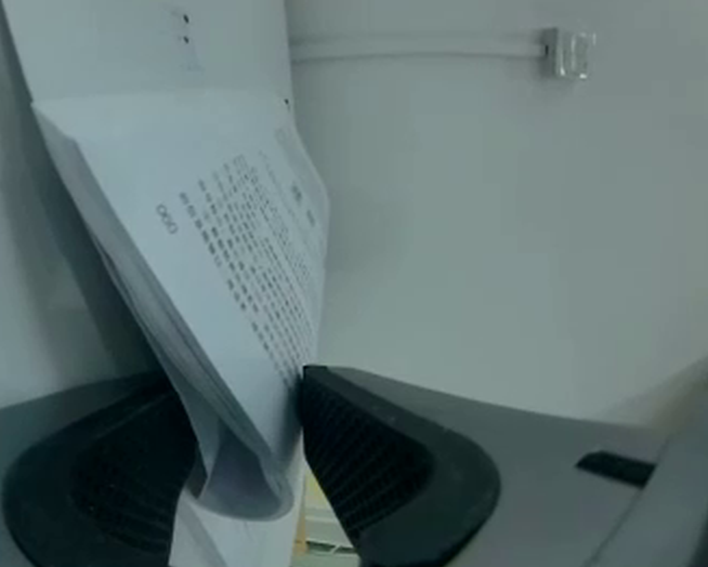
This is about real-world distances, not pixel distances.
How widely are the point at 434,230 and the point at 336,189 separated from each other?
0.730 ft

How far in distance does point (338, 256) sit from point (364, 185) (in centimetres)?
16.9

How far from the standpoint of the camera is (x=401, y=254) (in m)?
0.730

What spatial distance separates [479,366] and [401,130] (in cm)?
68.9

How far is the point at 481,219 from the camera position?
2.283 feet

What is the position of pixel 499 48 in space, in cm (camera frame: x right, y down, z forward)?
(28.7, -39.1, 50.4)

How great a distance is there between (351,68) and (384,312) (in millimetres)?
546

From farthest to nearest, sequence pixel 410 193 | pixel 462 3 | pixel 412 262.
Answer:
1. pixel 412 262
2. pixel 410 193
3. pixel 462 3

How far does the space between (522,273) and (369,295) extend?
0.361 meters

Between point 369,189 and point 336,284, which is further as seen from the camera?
point 336,284

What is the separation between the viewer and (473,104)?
56.0 centimetres

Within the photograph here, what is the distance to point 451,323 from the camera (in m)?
0.859

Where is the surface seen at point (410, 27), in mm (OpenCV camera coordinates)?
(125, -422, 472)

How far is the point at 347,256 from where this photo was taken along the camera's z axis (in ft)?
2.377

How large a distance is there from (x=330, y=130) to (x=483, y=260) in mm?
440

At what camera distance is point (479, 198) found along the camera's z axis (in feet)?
2.192

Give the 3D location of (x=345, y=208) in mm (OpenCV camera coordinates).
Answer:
(-14, -149, 659)

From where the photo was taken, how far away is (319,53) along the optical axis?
1.580 ft

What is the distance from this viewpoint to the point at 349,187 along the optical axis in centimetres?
63.4

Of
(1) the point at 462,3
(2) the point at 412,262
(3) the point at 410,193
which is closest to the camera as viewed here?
(1) the point at 462,3

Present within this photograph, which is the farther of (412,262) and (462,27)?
(412,262)

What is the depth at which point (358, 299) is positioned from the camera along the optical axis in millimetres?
796

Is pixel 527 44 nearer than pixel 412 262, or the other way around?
pixel 527 44
